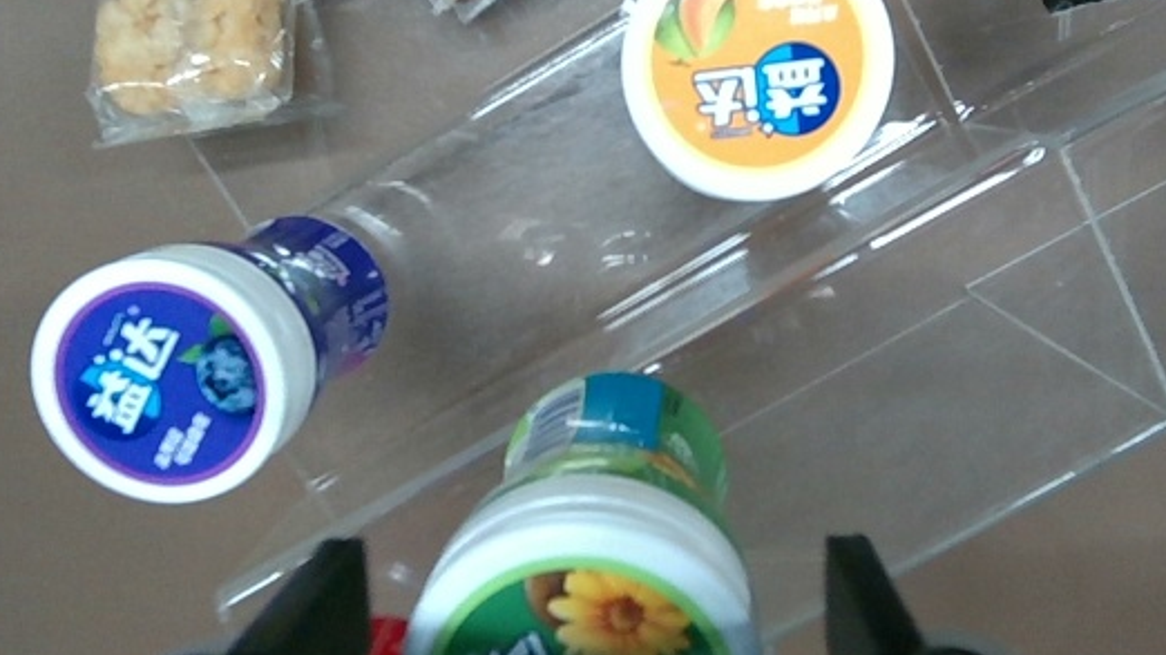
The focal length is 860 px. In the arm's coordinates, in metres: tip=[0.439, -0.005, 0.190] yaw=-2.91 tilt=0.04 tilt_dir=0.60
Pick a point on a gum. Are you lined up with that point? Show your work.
Gum: at (588, 653)
Spot straight below the gripper: (603, 552)
Error right in the picture ≈ 0.001 m
Error up in the picture ≈ 0.001 m
Picture right, in the arm's axes = (cos(yaw), sin(yaw)) = (cos(-2.91), sin(-2.91)) = (-0.973, -0.230)
Picture up, in the arm's axes = (-sin(yaw), cos(yaw)) = (0.230, -0.973)
Move = error right × picture right + error up × picture up = 0.001 × (-0.973, -0.230) + 0.001 × (0.230, -0.973) = (-0.001, -0.001) m
New position = tip + move = (0.439, -0.005) + (-0.001, -0.001) = (0.438, -0.006) m
Length of the move = √((-0.001)² + (-0.001)²) = 0.001 m
Lined up (within 0.02 m)? 0.001 < 0.02, so yes
